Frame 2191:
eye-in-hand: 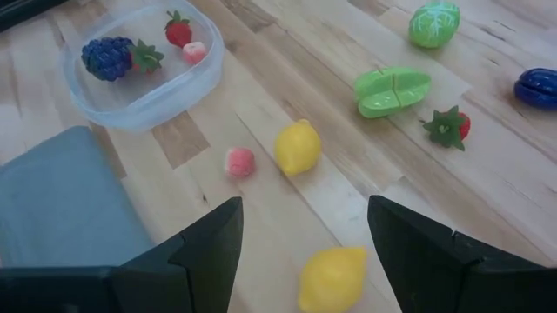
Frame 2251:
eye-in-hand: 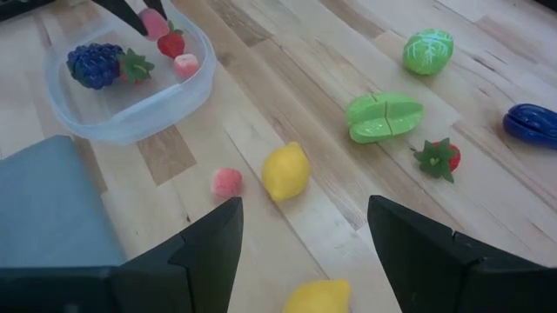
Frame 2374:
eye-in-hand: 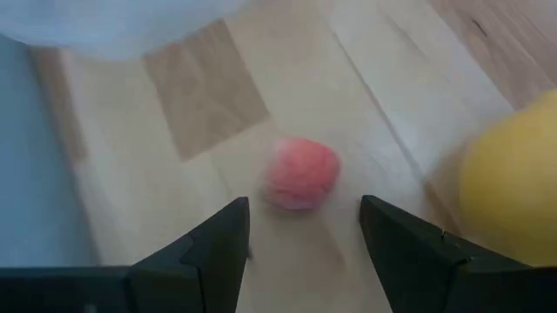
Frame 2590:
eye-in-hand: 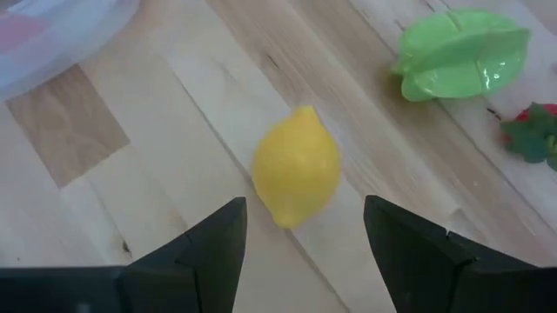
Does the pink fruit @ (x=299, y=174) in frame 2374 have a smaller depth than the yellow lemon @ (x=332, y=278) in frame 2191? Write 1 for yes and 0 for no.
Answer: 1
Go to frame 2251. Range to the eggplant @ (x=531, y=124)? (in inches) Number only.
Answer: 10.4
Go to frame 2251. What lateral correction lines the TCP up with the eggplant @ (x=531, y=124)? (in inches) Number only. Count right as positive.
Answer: 8.9
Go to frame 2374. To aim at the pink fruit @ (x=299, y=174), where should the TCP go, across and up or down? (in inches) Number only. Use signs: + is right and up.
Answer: (-0.1, 0.6)
